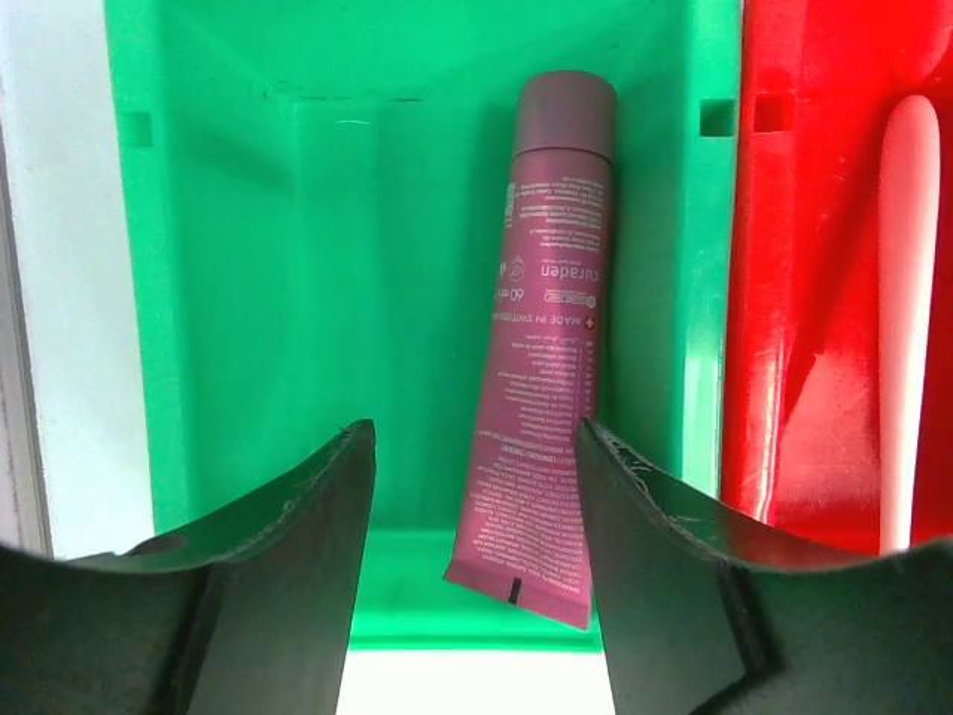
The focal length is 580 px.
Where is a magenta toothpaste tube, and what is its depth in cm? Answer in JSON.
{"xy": [521, 554], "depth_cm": 16.4}
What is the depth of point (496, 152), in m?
0.19
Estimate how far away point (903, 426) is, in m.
0.16
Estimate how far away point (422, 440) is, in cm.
20.2
